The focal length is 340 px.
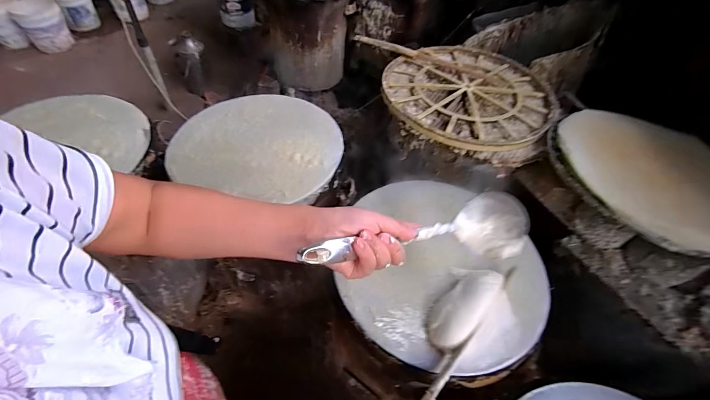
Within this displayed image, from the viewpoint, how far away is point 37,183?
212 millimetres

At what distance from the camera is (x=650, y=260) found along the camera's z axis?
1.914ft

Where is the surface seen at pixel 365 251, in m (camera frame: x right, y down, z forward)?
(0.010, 0.051, 0.330)

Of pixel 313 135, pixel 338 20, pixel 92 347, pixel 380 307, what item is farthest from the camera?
pixel 338 20

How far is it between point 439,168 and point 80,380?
73.7cm

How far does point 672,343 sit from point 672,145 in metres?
0.394

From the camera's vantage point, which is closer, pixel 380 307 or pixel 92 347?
pixel 92 347

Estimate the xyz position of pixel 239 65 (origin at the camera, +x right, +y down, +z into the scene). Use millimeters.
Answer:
(-729, -853, 2131)

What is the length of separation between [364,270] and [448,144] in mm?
435

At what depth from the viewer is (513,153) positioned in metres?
0.693

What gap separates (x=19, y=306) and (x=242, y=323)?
3.849 feet

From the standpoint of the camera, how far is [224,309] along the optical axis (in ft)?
3.992

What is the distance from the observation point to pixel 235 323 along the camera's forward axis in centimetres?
122.8

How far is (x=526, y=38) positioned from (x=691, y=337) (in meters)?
1.076

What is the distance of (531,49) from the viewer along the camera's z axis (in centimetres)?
124.1

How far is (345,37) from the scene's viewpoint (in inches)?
65.27

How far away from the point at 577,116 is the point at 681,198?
243mm

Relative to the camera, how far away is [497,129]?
0.730 meters

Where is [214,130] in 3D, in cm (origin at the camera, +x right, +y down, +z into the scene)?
(-31.9, -15.9, 76.6)

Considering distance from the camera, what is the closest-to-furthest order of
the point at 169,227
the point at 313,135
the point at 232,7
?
the point at 169,227 → the point at 313,135 → the point at 232,7

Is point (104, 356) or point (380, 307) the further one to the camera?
point (380, 307)

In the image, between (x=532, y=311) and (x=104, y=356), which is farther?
(x=532, y=311)

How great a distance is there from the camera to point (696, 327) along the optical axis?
1.771ft
